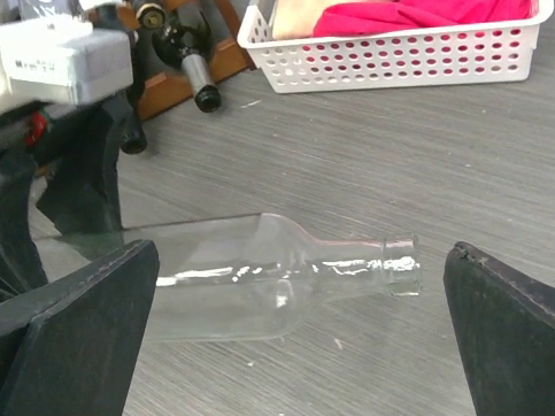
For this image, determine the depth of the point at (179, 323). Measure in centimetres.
It's about 27.5 centimetres away.
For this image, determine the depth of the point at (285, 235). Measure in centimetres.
It's about 25.8 centimetres away.
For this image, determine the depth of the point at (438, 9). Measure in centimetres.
It's about 44.7 centimetres away.
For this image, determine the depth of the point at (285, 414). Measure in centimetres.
It's about 39.7 centimetres away.
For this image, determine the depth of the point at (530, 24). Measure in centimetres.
It's about 39.4 centimetres away.
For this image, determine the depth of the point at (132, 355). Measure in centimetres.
It's about 13.4 centimetres away.
